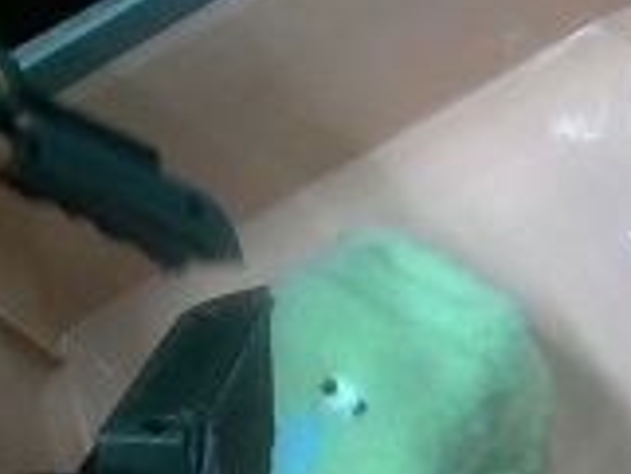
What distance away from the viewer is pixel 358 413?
184 millimetres

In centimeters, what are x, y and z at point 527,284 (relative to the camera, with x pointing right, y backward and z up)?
(6.1, -24.1, -1.4)

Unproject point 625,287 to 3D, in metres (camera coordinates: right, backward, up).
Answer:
(0.086, -0.230, -0.014)

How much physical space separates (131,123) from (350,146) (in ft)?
0.235

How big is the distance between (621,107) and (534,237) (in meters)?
0.052

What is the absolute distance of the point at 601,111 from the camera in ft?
0.869

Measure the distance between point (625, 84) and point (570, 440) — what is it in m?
0.119

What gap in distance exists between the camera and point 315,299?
0.663ft

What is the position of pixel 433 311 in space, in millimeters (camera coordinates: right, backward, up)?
(26, -184, -16)

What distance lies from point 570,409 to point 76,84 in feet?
0.513

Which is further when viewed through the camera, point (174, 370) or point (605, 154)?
point (605, 154)

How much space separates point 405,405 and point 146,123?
11.9 cm

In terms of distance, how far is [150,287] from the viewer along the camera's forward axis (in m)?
0.287

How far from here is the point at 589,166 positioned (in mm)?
255

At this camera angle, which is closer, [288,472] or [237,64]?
[288,472]

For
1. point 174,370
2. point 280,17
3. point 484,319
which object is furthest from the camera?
point 280,17

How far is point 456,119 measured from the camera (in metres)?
0.282

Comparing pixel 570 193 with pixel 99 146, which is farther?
pixel 570 193

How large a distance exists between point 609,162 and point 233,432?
201 millimetres

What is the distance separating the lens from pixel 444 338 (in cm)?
17.8

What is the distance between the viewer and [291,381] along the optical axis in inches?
7.73

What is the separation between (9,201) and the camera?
250mm

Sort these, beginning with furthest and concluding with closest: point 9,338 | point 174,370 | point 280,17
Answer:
point 9,338, point 280,17, point 174,370
